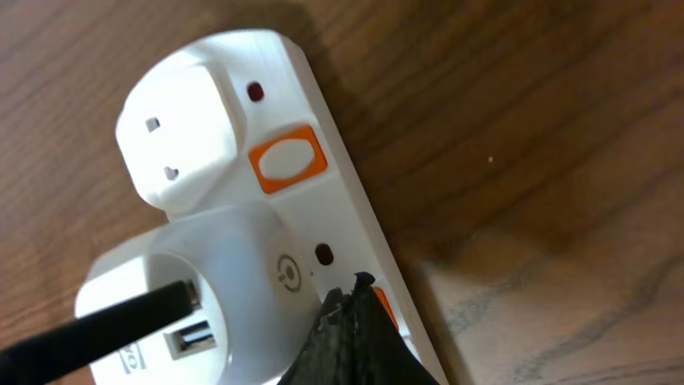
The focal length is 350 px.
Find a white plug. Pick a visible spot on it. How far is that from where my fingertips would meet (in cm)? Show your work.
Where the fingertips would meet: at (338, 318), depth ~ 9.5 cm
White plug: at (176, 137), depth ~ 11.4 cm
Forward = object depth - fingertip depth = 11.4 - 9.5 = 1.9 cm
Right of the fingertips ~ -5.3 cm
Down from the fingertips ~ -5.2 cm
Straight-line distance = sqrt(forward**2 + right**2 + down**2) = sqrt(1.9**2 + (-5.3)**2 + (-5.2)**2) = 7.7 cm
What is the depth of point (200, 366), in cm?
7.9
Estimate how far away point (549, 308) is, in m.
0.106
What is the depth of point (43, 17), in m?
0.175
